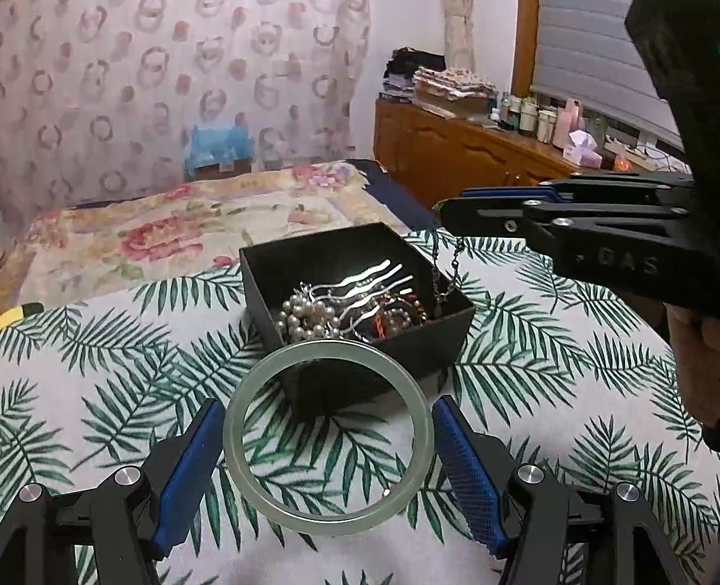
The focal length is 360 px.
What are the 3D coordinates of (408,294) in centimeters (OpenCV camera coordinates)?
(3.9, 0.1, 28.8)

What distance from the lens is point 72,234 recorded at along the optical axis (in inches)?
36.98

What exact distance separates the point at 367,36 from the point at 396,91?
399 millimetres

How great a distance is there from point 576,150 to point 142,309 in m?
1.445

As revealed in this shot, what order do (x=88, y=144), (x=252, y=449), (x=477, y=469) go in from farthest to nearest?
(x=88, y=144), (x=252, y=449), (x=477, y=469)

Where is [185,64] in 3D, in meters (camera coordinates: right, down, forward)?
(-0.890, -1.230, 1.486)

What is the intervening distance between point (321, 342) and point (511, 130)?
1.826m

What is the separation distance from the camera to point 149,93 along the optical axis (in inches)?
57.88

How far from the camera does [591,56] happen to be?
1.206 m

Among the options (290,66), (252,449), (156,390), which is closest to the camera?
(252,449)

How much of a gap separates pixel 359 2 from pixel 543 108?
120.7 centimetres

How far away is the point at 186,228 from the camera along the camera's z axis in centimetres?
102.1

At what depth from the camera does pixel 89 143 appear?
142.3cm

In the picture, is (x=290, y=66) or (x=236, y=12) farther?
(x=290, y=66)

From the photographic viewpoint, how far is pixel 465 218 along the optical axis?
0.163 metres

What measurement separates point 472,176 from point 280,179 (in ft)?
2.871

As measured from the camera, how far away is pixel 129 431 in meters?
0.190

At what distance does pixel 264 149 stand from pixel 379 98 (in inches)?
31.54

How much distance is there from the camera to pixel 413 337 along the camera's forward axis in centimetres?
21.5

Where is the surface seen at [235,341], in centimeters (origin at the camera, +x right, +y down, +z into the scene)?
(-9.6, 3.8, 26.8)

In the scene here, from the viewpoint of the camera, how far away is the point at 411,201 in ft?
4.195

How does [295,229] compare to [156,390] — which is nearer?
[156,390]
